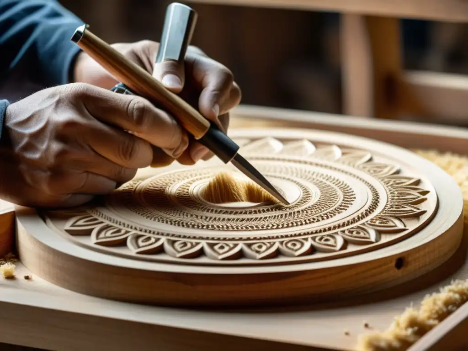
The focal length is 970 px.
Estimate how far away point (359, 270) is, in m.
0.59
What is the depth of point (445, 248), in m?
0.64
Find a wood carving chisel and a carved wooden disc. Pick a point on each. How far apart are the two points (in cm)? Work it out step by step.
Wood carving chisel: pixel (168, 102), depth ≈ 66.2 cm
Carved wooden disc: pixel (261, 237), depth ≈ 61.8 cm
Offset in the image plane ≈ 10.9 cm
Depth offset = 66.2 - 61.8 = 4.4 cm
Straight-line distance = sqrt(offset in the image plane^2 + depth offset^2) = sqrt(10.9^2 + 4.4^2) = 11.8 cm
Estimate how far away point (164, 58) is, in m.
0.72
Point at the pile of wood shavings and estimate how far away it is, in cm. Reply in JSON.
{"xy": [234, 190], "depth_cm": 70.9}
